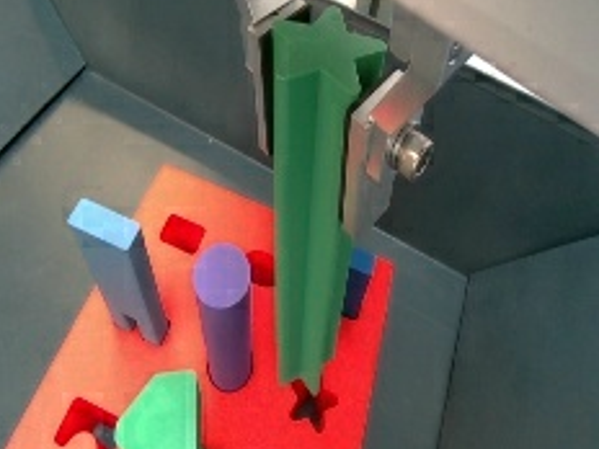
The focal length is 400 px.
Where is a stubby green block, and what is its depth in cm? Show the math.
Position in the image: (158, 432)
Opposite edges: (120, 447), (200, 441)
Size in the image = sqrt((200 - 120)**2 + (447 - 441)**2) = 80 px
True size ~ 3.6 cm
Distance = focal length * true size / size in the image = 400 * 3.6 / 80 = 18.0 cm
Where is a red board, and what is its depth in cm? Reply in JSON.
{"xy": [251, 442], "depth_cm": 28.7}
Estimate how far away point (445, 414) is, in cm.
35.8
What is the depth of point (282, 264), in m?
0.16
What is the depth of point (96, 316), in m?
0.31
